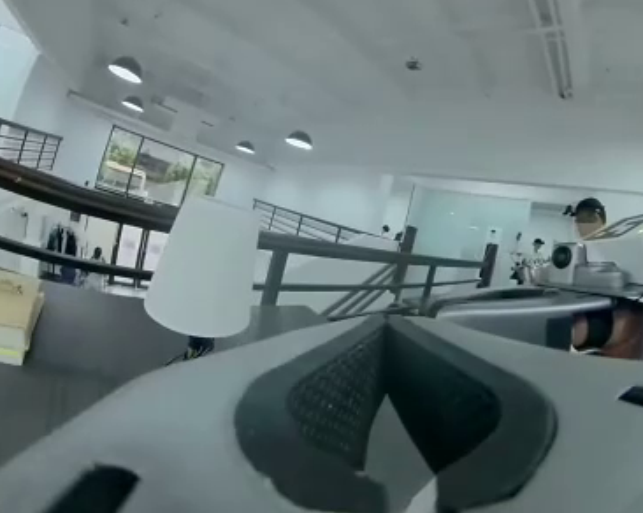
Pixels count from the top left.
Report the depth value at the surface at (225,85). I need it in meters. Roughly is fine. 5.11
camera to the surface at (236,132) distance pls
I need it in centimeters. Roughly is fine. 698
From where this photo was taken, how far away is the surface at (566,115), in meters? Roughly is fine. 2.21
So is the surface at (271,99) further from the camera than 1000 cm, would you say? No.
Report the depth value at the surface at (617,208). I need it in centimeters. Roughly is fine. 196
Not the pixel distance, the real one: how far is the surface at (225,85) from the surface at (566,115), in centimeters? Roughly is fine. 652
